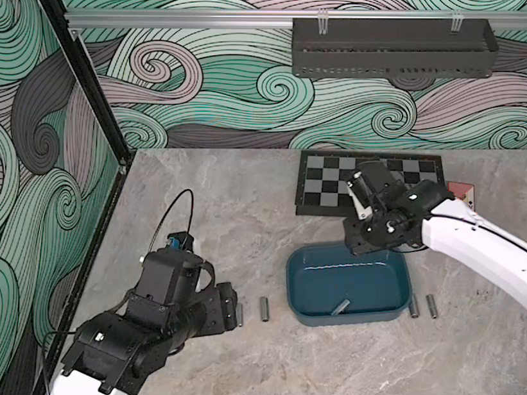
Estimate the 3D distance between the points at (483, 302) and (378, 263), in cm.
22.9
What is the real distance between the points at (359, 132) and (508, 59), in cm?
39.3
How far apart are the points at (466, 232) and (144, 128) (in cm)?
93.8
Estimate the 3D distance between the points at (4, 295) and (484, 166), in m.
1.083
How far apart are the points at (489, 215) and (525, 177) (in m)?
0.170
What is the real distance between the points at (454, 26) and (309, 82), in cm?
35.1
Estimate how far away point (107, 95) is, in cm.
113.4
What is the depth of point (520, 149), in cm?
126.4
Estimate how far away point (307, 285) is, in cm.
98.2
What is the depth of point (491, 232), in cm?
56.5
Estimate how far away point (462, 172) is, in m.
1.193
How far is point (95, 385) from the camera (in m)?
0.453
